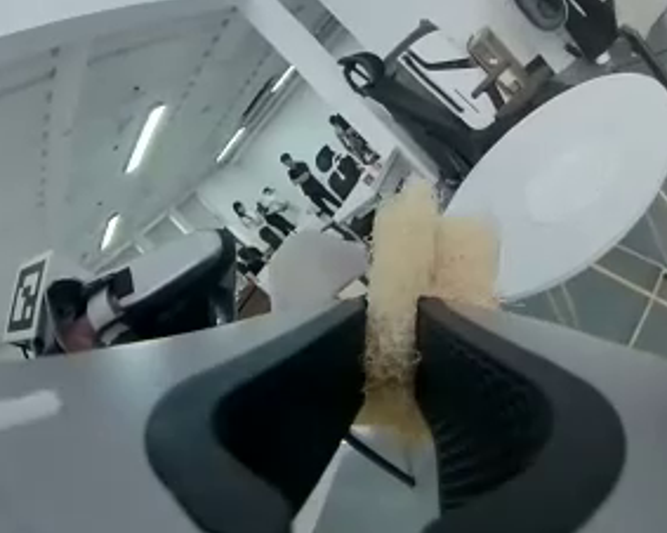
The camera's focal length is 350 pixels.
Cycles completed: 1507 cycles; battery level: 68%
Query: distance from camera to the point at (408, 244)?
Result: Approx. 12.2 centimeters
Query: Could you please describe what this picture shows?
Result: A gripper with dark-lined fingers holds a pale yellow, fibrous object in a bright room, with a large white round surface to the right and several people in the background.
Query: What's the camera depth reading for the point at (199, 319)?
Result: Approx. 23.5 centimeters
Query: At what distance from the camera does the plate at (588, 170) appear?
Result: Approx. 39.0 centimeters
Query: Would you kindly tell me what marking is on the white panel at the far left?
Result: It has a black and white square pattern that looks like a fiducial marker.
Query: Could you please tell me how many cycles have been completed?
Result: 1507 cycles
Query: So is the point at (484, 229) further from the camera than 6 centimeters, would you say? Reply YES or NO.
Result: YES
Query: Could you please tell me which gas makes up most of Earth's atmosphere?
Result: Nitrogen makes up most of Earth's atmosphere.
